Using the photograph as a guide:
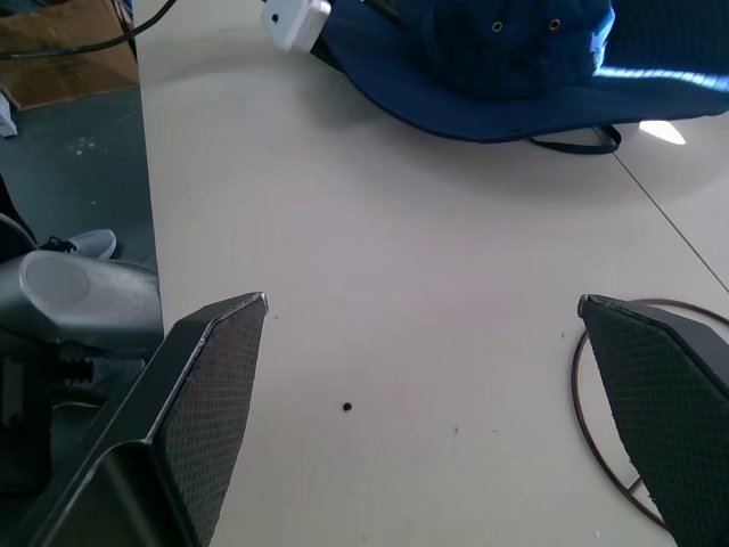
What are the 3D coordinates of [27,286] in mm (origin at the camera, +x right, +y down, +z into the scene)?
(-301, 12, 404)

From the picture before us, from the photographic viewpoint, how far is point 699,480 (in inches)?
2.59

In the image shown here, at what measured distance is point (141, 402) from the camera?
0.197ft

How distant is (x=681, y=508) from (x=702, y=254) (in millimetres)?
339

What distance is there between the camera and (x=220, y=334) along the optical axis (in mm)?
75

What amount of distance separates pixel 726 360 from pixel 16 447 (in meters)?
0.459

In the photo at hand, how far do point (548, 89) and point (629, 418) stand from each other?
1.137ft

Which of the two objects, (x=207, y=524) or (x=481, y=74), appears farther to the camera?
(x=481, y=74)

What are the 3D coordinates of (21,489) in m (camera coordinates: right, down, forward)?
(-0.268, 0.172, 0.353)

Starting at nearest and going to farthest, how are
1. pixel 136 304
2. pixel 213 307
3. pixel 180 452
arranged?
1. pixel 180 452
2. pixel 213 307
3. pixel 136 304

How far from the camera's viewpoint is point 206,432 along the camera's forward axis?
0.069m

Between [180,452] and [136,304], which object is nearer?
[180,452]

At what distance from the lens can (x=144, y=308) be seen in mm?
480

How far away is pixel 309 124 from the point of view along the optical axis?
0.362 meters

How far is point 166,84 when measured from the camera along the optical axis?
39.2cm

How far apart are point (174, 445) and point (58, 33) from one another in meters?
1.575

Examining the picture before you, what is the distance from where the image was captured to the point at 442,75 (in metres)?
0.366

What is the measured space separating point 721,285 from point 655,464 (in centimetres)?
32.4

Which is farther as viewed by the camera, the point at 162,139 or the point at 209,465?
the point at 162,139

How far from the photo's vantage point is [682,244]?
33.7cm

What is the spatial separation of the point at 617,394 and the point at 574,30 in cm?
33.6

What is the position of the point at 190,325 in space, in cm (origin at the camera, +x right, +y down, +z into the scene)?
(-2.8, 0.9, 7.5)

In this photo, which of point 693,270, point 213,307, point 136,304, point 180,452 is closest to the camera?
point 180,452
